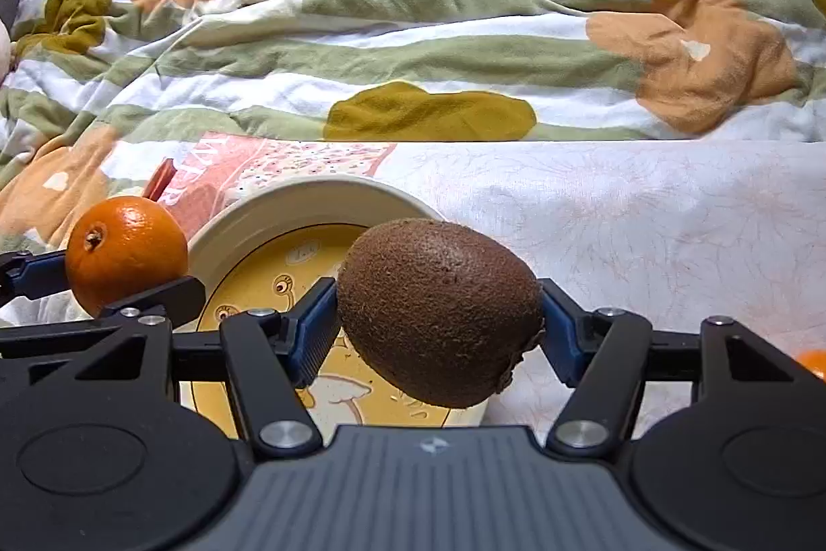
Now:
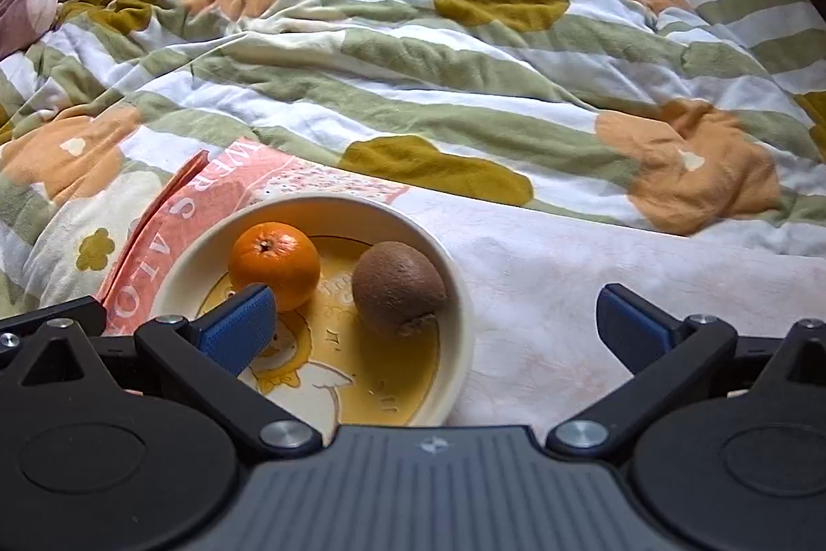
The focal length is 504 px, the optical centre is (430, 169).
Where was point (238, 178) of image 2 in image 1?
[208, 180]
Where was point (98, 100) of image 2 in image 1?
[71, 127]
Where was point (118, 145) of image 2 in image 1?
[100, 168]
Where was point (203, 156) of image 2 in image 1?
[168, 166]
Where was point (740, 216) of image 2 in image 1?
[760, 101]
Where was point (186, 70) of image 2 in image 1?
[151, 72]
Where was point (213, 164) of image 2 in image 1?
[182, 171]
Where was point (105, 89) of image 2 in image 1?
[76, 114]
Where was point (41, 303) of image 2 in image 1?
hidden
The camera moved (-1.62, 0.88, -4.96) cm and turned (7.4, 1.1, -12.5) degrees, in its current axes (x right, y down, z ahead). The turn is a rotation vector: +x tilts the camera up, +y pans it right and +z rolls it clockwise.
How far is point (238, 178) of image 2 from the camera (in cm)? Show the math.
In image 1: (208, 180)
Lens distortion: too large to triangulate
Depth ~ 39.7 cm
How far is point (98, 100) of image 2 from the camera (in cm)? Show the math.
In image 1: (71, 127)
Lens distortion: too large to triangulate
Depth ~ 76.8 cm
